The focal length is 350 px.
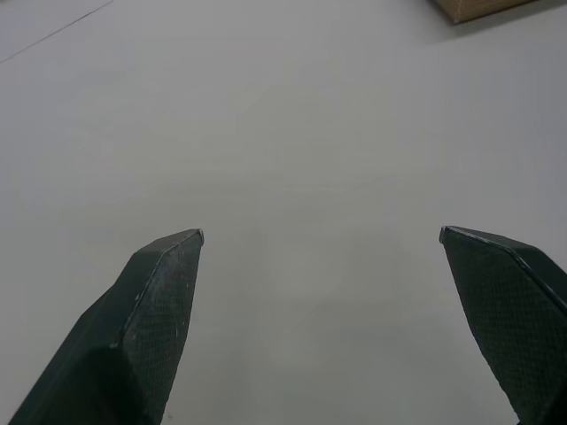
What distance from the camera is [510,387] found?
0.07 metres

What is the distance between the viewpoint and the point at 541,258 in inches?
2.73

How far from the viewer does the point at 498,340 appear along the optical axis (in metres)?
0.07

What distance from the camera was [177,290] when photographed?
0.261 ft

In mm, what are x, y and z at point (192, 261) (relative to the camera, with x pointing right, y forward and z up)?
(-24, 93, -13)

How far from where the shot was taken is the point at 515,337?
0.228 ft

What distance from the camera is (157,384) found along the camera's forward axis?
65 mm

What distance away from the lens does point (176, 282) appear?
7.9cm

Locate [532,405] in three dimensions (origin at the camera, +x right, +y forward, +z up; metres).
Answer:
(0.047, 0.065, -0.036)

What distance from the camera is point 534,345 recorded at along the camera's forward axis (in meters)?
0.06

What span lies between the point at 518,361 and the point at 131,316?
0.242 ft

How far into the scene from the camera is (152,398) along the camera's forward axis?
0.209 ft

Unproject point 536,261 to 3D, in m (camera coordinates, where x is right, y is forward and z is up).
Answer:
(0.050, 0.068, -0.010)
